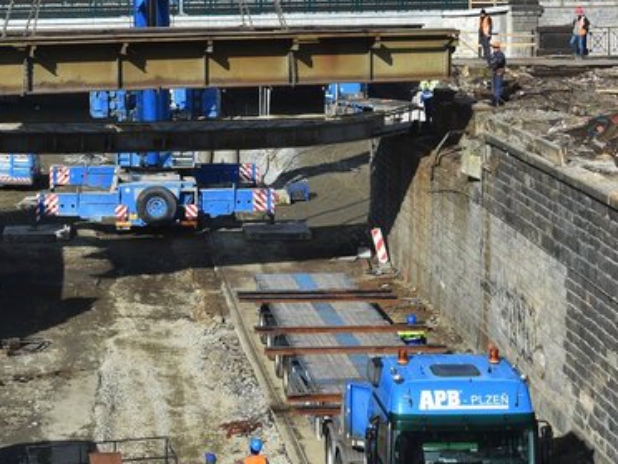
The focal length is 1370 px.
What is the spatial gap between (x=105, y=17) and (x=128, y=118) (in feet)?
42.8

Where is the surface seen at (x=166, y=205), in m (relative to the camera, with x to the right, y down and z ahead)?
(-3.49, -0.66, 33.55)

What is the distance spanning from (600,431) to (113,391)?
8.50 metres

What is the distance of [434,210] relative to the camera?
1182 inches

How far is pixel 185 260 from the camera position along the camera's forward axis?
34.3 meters

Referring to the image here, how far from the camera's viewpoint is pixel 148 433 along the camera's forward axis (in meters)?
22.1

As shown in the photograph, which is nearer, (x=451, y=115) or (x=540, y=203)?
(x=540, y=203)

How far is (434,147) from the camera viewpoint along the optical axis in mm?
30309

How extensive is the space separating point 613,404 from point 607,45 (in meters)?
32.1

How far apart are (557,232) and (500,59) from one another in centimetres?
835

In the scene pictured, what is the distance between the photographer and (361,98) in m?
36.3

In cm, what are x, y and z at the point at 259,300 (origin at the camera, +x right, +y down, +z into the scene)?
(-103, 142, 2885)

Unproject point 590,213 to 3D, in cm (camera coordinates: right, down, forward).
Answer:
(424, -29, 2097)

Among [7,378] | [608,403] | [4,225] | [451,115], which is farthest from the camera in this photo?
[4,225]

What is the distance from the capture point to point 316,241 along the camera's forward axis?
36763 millimetres

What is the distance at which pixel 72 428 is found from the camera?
73.2 ft

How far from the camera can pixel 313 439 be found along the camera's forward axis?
2182 cm

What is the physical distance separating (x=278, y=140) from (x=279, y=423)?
8829 mm

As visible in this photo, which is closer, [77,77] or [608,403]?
[608,403]

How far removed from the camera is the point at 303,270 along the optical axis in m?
33.4

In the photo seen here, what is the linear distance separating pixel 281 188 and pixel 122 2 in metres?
12.7

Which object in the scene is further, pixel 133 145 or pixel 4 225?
pixel 4 225

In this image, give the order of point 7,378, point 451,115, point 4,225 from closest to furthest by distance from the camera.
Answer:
point 7,378
point 451,115
point 4,225
